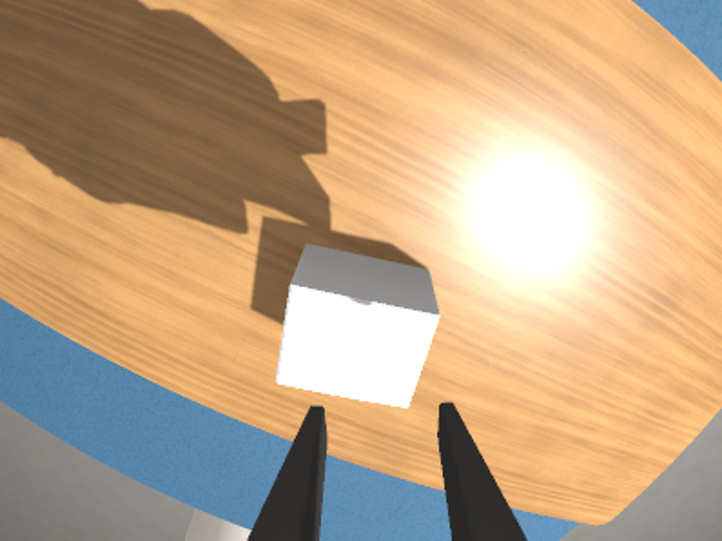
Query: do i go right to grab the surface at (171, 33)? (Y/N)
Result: N
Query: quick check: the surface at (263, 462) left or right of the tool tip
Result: left
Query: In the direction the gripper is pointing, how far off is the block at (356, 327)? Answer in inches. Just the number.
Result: 1.9
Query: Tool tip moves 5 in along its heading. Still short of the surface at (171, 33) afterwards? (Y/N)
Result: N
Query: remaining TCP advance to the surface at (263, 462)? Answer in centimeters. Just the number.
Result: 9.3
